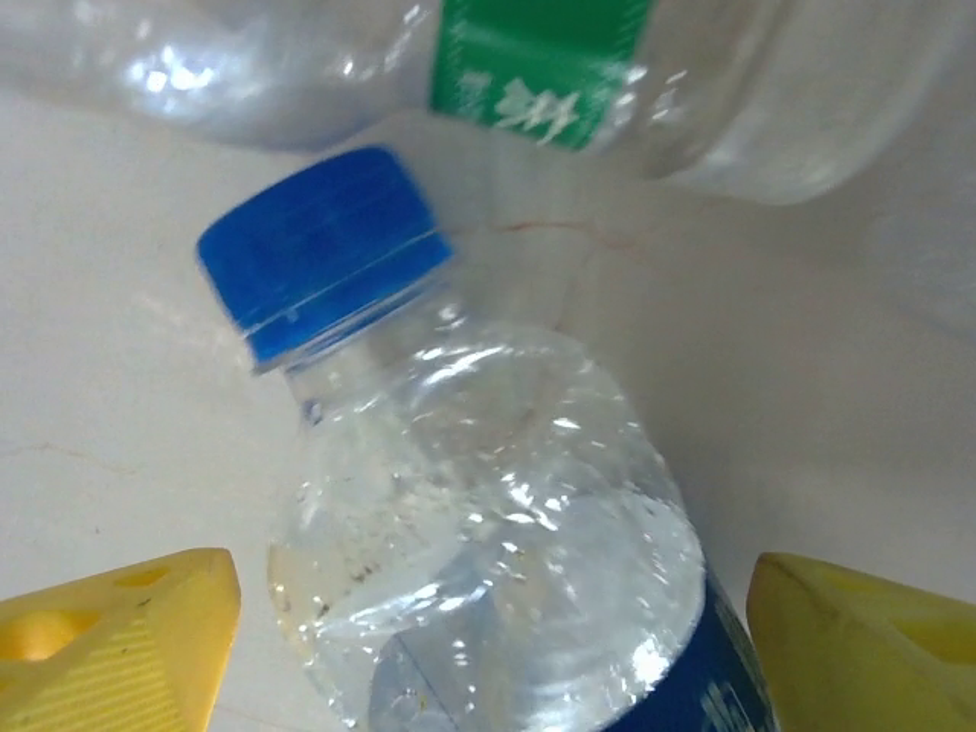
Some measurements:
how much left or right till im lined up with the green label at [534, 61] My estimate is 0.003 m to the right.
In the gripper frame, how far must I translate up or down so I'm aligned with the green label at [534, 61]? 0.073 m up in the tool frame.
